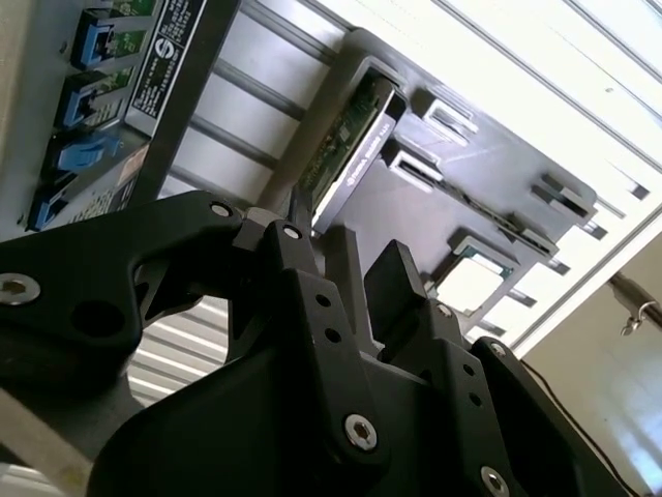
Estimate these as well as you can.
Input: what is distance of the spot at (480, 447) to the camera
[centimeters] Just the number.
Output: 7.1
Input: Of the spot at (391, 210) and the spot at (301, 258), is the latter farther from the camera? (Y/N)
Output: N
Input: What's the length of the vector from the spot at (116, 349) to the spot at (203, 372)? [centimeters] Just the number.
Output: 35.4
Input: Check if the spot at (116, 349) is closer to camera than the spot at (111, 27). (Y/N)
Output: Y
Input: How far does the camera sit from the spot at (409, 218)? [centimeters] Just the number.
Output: 30.4
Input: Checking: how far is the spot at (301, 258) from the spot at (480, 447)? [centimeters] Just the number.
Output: 5.7
